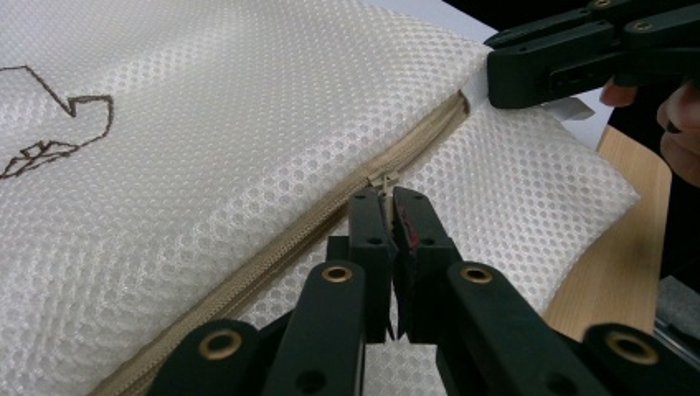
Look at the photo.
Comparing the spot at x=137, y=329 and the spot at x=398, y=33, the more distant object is the spot at x=398, y=33.
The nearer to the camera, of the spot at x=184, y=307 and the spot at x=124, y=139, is the spot at x=184, y=307.
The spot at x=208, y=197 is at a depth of 9.9 cm.
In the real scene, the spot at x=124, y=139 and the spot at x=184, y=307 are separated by 7.7 cm, point to point.
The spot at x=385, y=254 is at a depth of 7.4 cm.
